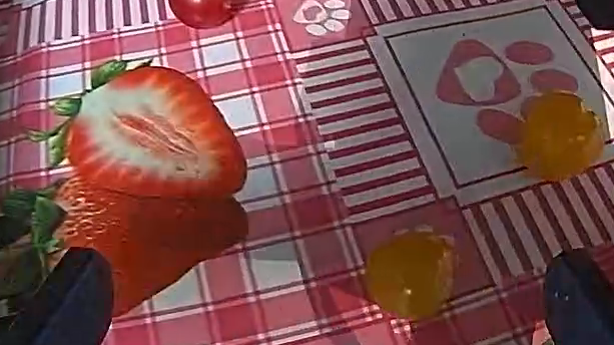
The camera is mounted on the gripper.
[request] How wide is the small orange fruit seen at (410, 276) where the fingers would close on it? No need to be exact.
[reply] 2 centimeters
